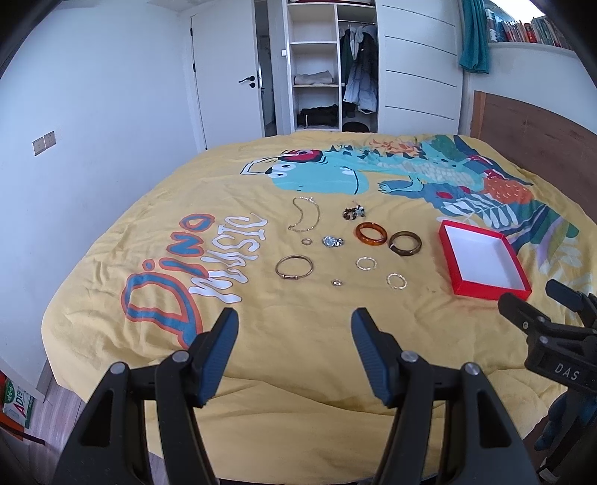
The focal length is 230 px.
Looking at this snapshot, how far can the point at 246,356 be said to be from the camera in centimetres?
28.8

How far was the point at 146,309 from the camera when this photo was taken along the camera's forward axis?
1.130ft

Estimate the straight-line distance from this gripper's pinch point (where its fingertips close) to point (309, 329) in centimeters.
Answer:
20.7

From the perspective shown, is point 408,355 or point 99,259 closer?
point 408,355

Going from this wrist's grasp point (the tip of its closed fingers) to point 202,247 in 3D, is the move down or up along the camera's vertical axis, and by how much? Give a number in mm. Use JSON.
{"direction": "up", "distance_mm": 43}

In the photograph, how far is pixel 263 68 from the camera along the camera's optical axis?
156.4cm

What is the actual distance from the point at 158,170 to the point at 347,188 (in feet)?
5.842

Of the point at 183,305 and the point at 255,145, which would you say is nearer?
the point at 183,305

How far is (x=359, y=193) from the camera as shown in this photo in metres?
0.648

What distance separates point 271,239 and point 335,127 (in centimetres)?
154.3

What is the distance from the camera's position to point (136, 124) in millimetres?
1277

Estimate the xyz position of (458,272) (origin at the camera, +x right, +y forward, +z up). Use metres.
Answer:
(0.300, 0.343, -0.039)

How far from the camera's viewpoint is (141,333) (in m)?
0.302

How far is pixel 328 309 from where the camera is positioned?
0.350 m

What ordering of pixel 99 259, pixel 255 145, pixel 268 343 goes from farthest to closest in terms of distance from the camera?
pixel 255 145 → pixel 99 259 → pixel 268 343

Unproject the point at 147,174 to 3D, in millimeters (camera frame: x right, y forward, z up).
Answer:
(-1236, 1548, 641)

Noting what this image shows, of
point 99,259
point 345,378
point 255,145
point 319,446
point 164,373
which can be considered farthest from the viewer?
point 255,145

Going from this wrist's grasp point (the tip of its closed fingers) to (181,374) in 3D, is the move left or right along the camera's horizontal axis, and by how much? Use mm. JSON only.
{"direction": "left", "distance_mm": 39}

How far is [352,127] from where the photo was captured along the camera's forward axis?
74.89 inches

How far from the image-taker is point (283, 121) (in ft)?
5.472

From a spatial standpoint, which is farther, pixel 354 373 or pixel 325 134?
pixel 325 134

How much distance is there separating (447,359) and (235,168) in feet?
3.072

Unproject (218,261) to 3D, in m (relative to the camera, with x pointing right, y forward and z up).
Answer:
(-0.153, 0.440, -0.020)

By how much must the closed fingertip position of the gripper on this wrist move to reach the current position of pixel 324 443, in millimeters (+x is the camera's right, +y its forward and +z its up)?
(32, 56, -178)

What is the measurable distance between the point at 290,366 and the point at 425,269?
31.6cm

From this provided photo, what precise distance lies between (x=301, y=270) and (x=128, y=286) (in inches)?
14.64

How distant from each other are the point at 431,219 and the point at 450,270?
0.669 feet
